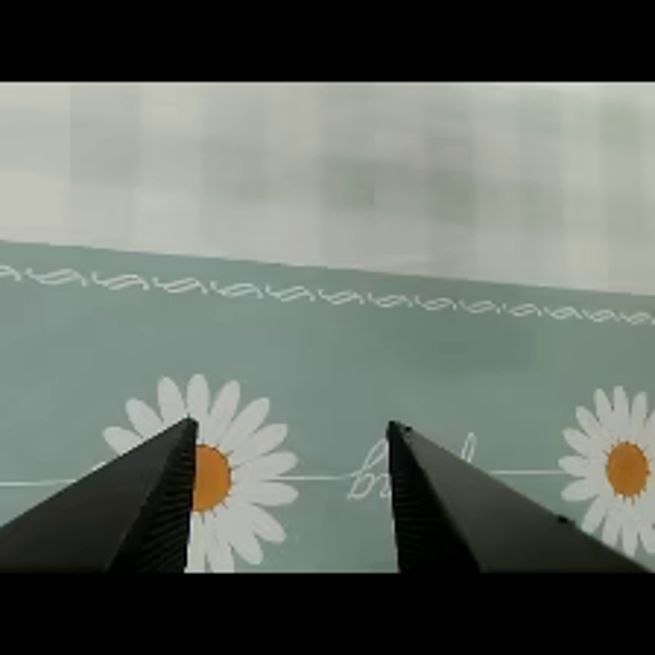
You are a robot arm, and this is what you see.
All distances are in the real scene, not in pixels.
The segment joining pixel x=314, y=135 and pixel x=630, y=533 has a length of 35cm.
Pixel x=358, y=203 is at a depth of 46cm.
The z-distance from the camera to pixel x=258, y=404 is 42cm.
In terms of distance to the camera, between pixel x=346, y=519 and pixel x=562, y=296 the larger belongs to pixel x=562, y=296.
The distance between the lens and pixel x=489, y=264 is 49cm.
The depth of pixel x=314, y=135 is 46cm.
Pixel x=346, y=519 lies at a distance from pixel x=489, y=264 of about 20cm.
